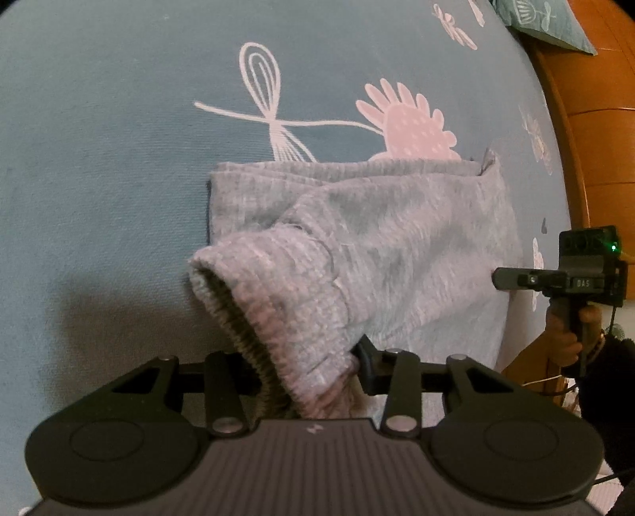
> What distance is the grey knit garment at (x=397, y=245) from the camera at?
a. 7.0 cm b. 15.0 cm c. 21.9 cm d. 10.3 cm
b
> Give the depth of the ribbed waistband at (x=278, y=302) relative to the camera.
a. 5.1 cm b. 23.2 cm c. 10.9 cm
c
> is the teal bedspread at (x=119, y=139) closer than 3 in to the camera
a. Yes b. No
b
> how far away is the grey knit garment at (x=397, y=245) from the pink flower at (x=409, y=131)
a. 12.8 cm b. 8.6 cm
a
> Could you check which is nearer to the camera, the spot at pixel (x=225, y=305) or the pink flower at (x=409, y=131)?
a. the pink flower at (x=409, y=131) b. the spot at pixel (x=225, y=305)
b
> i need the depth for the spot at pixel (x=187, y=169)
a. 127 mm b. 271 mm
a
